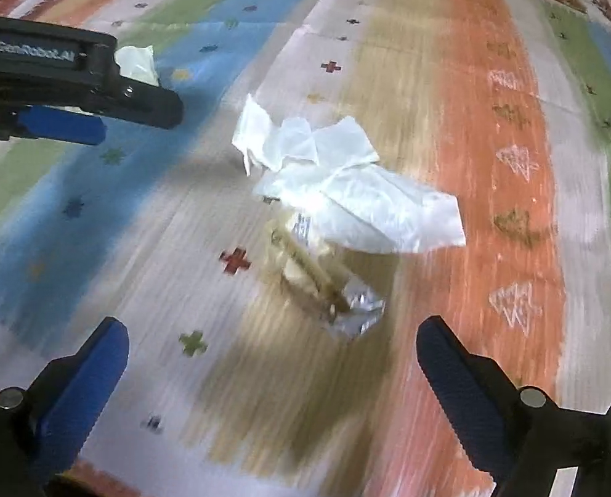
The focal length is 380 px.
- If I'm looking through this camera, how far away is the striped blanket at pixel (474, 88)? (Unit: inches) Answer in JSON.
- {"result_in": 13.4}
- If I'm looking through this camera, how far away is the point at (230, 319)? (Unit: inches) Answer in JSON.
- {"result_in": 8.5}
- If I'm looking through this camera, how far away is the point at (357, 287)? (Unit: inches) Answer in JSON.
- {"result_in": 8.3}
